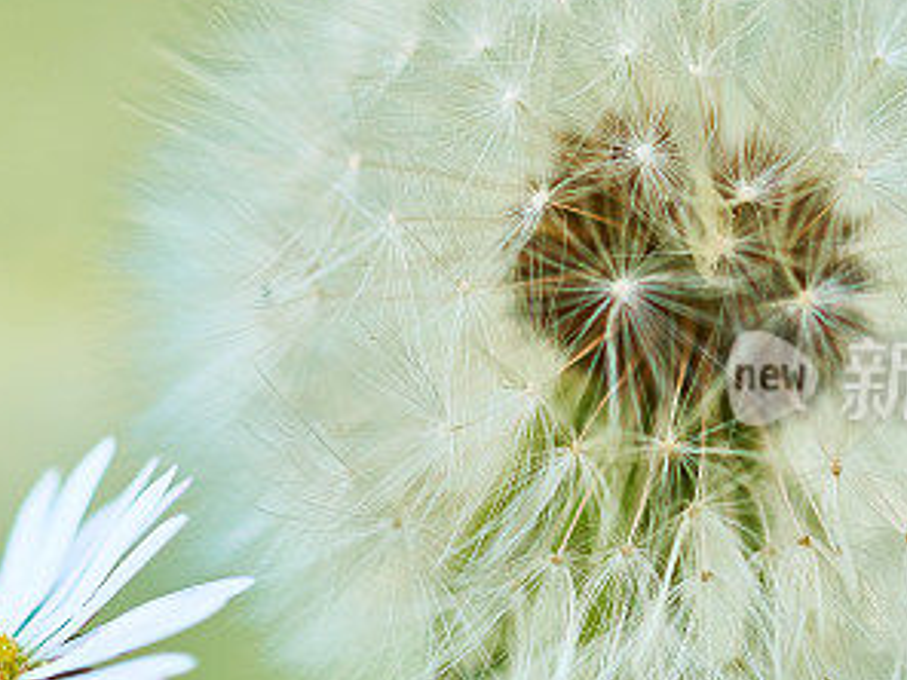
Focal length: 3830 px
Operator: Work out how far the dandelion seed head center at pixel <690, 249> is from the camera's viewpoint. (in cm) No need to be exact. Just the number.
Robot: 16
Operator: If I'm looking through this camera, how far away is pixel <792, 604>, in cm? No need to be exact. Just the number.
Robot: 15
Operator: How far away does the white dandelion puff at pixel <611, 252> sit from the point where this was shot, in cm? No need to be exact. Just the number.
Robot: 16
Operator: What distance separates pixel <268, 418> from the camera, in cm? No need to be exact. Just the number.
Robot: 17
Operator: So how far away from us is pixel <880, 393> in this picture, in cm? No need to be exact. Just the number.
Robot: 16
